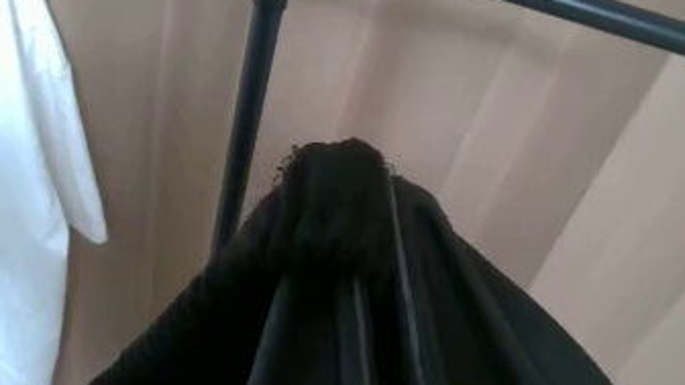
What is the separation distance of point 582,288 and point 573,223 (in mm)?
111

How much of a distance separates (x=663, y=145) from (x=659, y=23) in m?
0.32

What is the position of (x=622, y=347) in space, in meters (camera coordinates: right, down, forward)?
(0.373, 0.207, 0.889)

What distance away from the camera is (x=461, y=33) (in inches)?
26.22

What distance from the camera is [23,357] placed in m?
0.84

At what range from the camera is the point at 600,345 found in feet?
2.95

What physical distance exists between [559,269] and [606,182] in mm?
138

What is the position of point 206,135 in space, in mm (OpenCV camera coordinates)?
(-155, -65, 756)

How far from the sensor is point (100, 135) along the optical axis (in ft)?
2.51

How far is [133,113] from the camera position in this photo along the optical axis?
2.462 ft

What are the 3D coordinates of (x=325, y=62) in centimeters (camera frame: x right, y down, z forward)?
(-1.9, -13.6, 70.4)

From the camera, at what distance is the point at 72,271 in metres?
0.91

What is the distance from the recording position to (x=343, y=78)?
721mm

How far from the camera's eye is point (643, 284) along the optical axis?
32.15 inches

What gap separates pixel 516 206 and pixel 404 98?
18.5 centimetres

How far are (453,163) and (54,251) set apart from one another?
45.0 centimetres

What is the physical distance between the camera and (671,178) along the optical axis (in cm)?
71.9

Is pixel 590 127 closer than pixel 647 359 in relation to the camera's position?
Yes

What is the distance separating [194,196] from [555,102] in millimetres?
431

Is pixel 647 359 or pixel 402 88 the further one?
pixel 647 359
